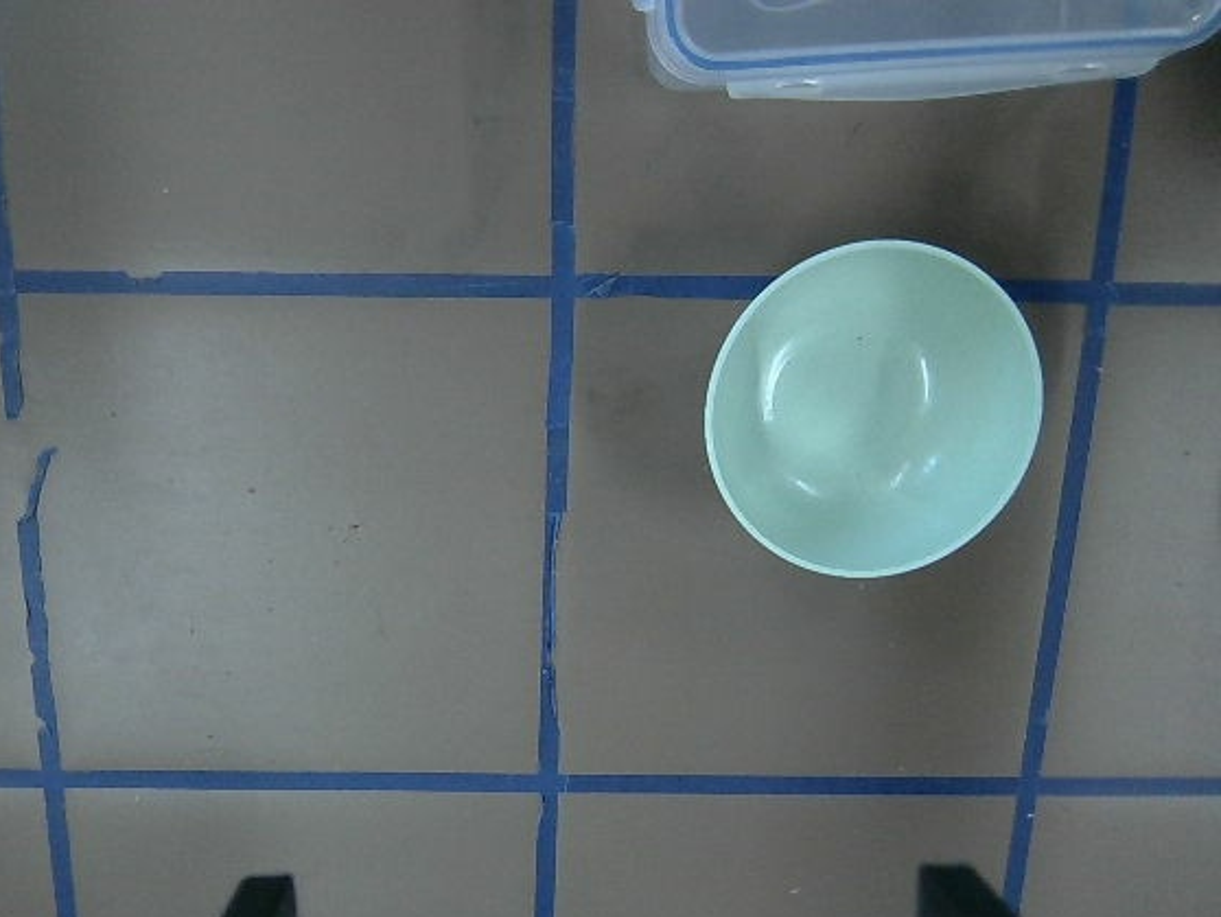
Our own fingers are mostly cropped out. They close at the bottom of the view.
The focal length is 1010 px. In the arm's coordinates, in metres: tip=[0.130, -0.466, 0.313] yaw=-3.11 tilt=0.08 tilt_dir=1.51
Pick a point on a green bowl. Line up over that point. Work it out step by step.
Green bowl: at (874, 399)
Where the gripper would land: (557, 529)
Offset right in the image ≈ 0.144 m
Offset up in the image ≈ 0.058 m
Image right, in the arm's axes = (cos(yaw), sin(yaw)) = (cos(-3.11), sin(-3.11)) = (-1.000, -0.032)
Image up, in the arm's axes = (-sin(yaw), cos(yaw)) = (0.032, -1.000)
Move = offset right × image right + offset up × image up = 0.144 × (-1.000, -0.032) + 0.058 × (0.032, -1.000) = (-0.142, -0.063) m
Target = tip + move = (0.130, -0.466) + (-0.142, -0.063) = (-0.012, -0.529) m
Length of the move = √((-0.142)² + (-0.063)²) = 0.155 m
Lined up before the move (within 0.02 m)? 0.155 ≥ 0.02, so no
